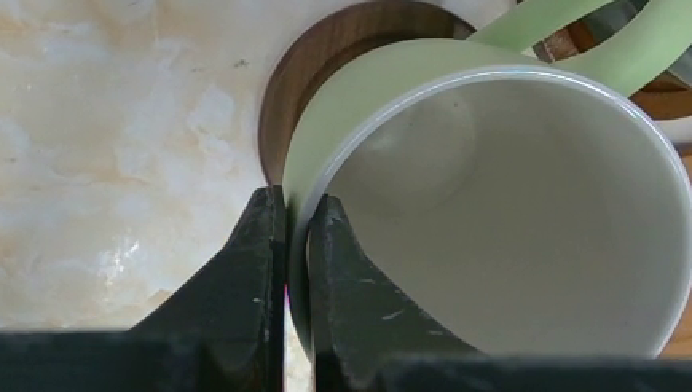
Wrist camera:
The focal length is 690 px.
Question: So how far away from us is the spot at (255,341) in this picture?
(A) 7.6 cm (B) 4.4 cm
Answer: (A)

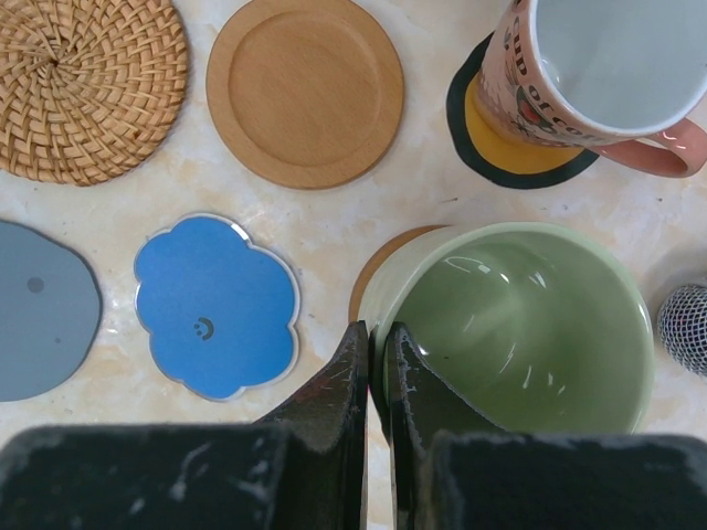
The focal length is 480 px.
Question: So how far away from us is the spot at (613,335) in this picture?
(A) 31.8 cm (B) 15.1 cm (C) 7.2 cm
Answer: (B)

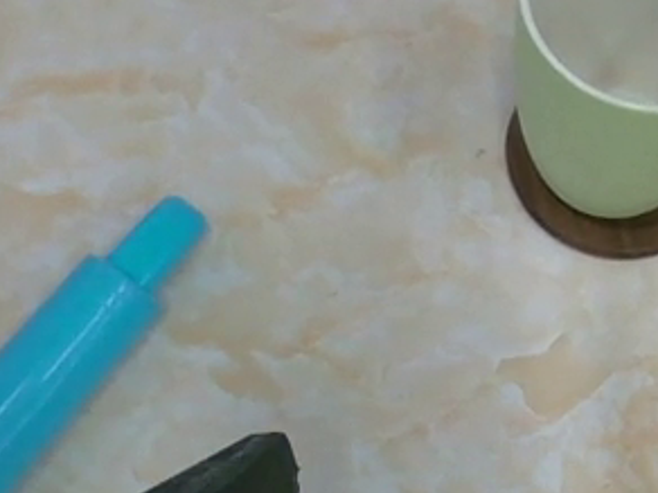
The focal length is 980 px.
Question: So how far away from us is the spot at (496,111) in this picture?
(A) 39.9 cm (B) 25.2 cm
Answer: (A)

